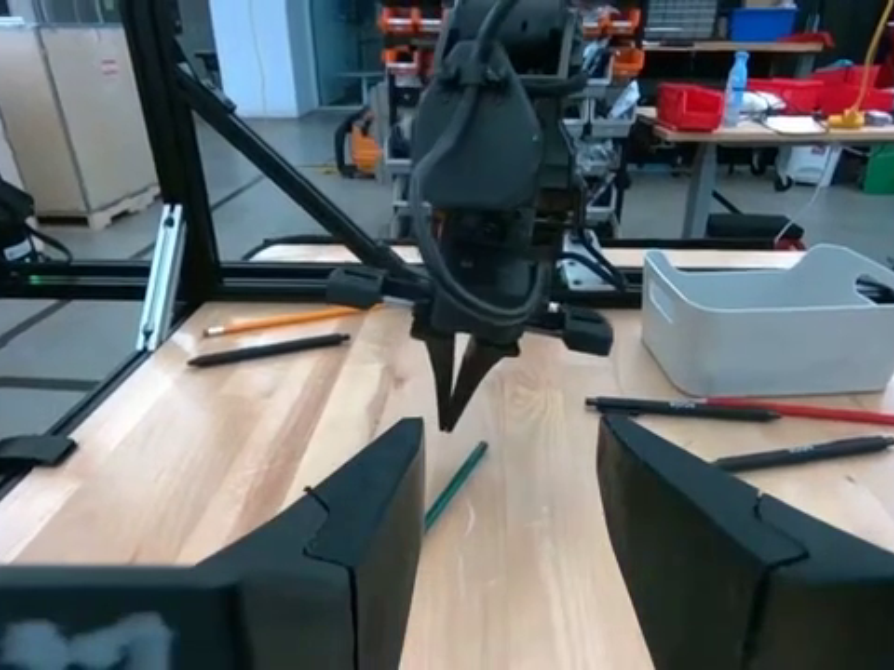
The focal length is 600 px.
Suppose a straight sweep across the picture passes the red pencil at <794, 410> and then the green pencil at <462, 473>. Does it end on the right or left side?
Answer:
left
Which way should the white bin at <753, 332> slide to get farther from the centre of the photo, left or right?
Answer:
right
